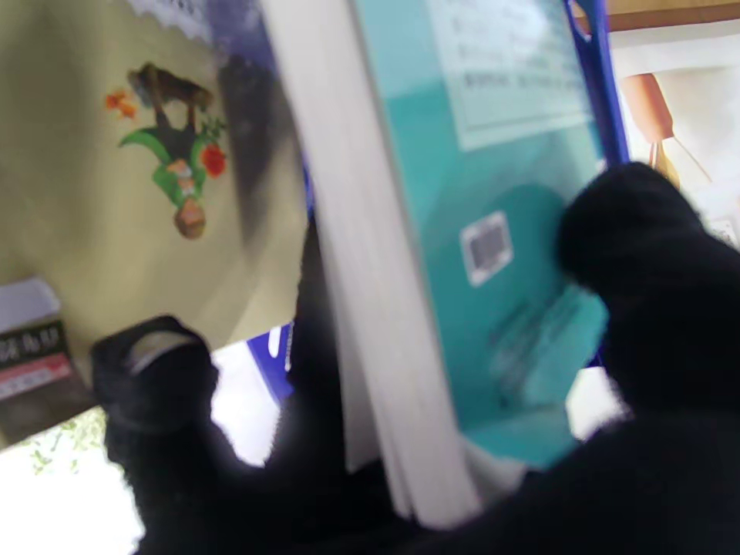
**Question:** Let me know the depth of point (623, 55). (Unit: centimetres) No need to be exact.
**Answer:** 47

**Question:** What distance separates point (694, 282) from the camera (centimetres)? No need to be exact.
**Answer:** 6

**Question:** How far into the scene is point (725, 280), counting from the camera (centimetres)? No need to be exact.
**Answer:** 6

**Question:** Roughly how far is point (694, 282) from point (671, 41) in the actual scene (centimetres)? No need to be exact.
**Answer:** 57

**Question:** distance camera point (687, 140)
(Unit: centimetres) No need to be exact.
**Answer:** 48

